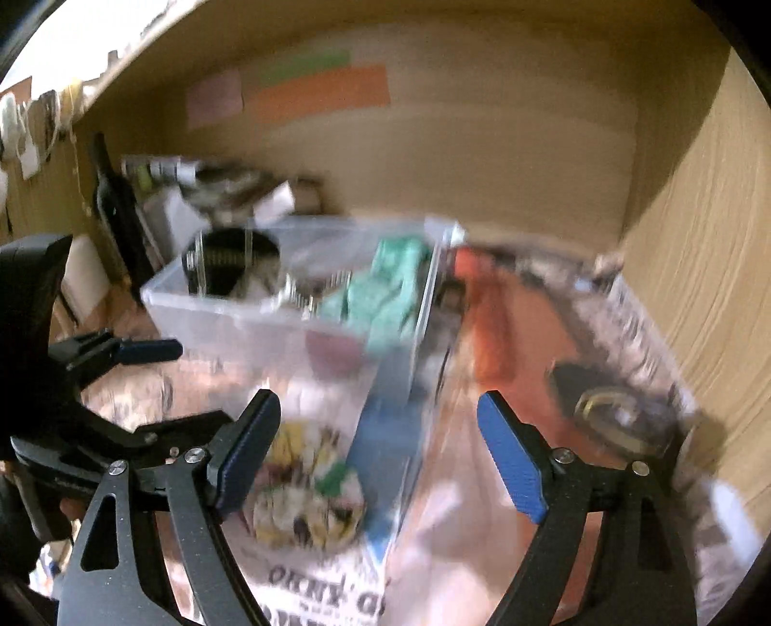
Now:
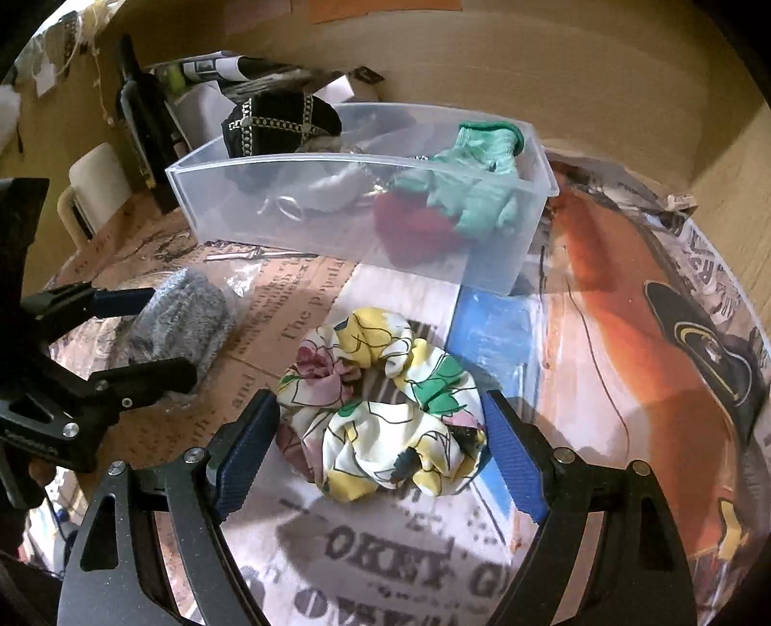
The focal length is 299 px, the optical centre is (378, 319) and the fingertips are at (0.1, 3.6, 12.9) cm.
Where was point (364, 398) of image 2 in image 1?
[291, 484]
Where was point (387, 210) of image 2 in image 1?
[313, 334]
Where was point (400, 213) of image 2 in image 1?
[322, 337]
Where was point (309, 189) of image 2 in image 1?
[254, 312]
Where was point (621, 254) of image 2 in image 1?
[530, 338]
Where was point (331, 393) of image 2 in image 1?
[264, 478]
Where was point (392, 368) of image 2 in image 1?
[305, 467]
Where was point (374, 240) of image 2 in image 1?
[304, 357]
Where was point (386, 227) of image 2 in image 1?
[313, 347]
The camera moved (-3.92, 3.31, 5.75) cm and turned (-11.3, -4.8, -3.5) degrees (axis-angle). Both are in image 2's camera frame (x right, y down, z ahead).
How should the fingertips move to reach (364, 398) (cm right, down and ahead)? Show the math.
Same point in image 1: (291, 484)
Lens distortion: too large to triangulate
Depth ≈ 12.5 cm
Right of the camera = (x − centre x) × depth ÷ focal length = (364 − 378) × 12.5 ÷ 299 = -0.6 cm
Down from the camera = (y − centre y) × depth ÷ focal length = (398 − 319) × 12.5 ÷ 299 = 3.3 cm
Offset = (right, down, depth) − fingertips = (-0.6, 3.3, 12.5) − (0.1, 3.6, 12.9) = (-0.7, -0.3, -0.4) cm
Between the fingers? yes
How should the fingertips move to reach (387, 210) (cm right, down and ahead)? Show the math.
Same point in image 1: (313, 334)
Lens distortion: too large to triangulate
Depth ≈ 14.6 cm
Right of the camera ≈ 0.5 cm
Down from the camera ≈ -5.6 cm
Offset = (right, down, depth) − fingertips = (0.5, -5.6, 14.6) − (0.1, 3.6, 12.9) = (0.4, -9.2, 1.7) cm
Between the fingers? no
